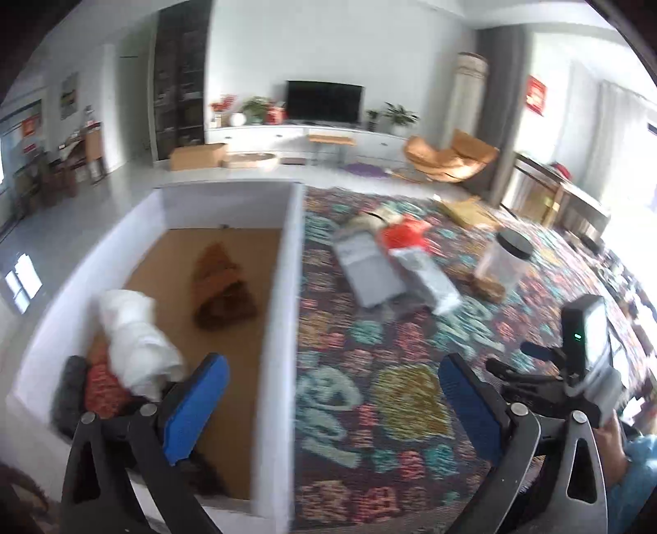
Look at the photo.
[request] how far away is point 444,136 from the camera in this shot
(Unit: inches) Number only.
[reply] 100.4
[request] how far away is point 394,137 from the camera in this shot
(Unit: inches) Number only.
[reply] 100.8
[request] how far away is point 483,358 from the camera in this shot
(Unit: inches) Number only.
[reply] 12.1
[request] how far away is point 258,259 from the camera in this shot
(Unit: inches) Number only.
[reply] 16.2
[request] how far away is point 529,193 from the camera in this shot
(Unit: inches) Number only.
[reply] 75.9
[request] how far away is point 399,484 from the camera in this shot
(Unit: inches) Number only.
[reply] 7.2
